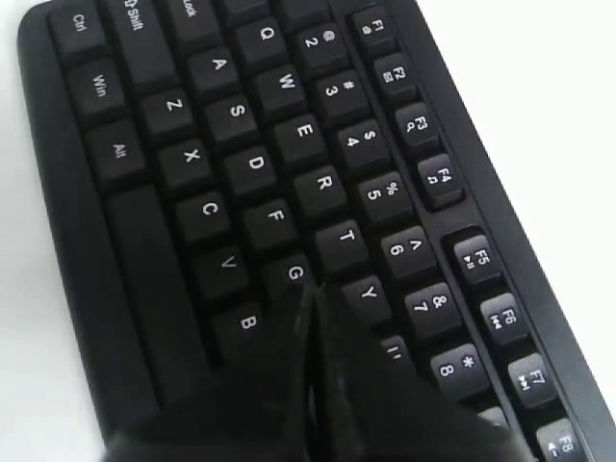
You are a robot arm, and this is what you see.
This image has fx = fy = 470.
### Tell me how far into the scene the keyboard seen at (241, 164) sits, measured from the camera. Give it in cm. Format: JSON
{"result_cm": 15.4}

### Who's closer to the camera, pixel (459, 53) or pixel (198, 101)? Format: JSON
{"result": "pixel (198, 101)"}

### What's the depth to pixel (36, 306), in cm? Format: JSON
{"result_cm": 15.9}

